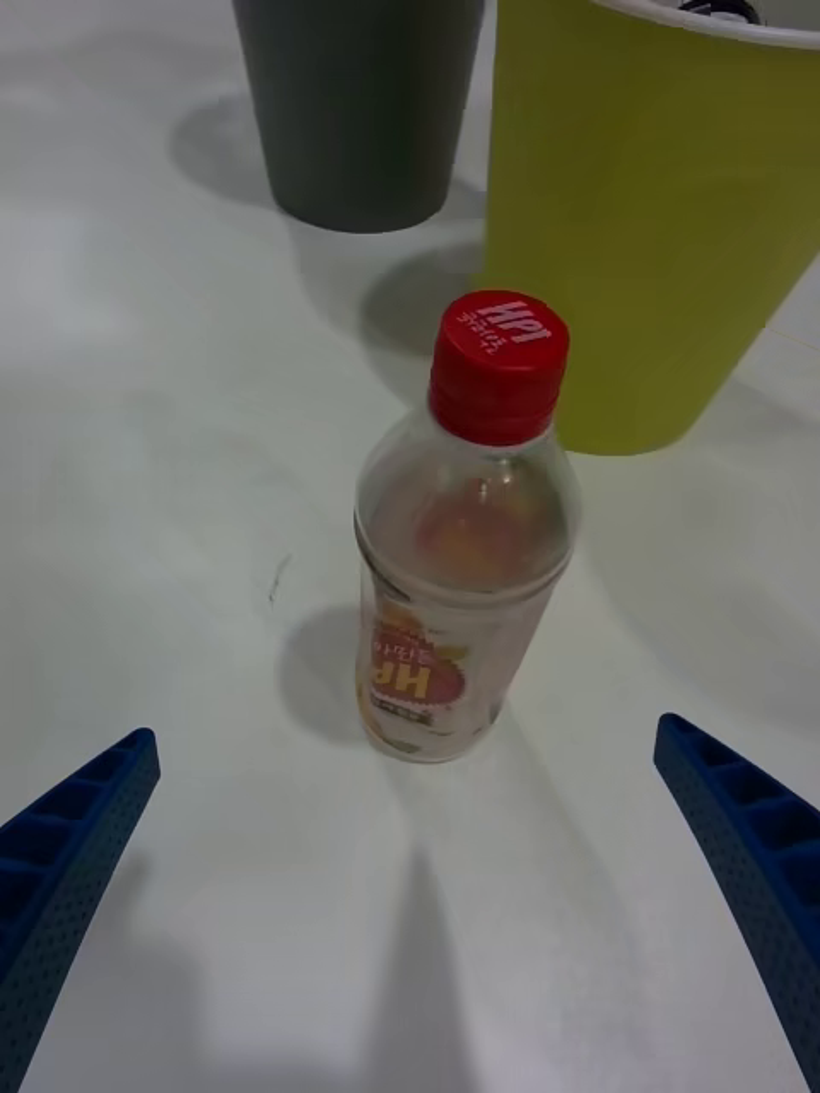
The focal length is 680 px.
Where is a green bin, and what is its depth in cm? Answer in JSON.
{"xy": [650, 224], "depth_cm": 28.9}
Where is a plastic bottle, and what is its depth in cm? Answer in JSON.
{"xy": [463, 547], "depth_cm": 17.5}
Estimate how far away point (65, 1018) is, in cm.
23.7
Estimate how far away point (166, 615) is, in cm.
33.5
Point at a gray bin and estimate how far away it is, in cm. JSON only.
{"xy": [359, 103], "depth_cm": 45.9}
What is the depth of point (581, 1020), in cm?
24.9
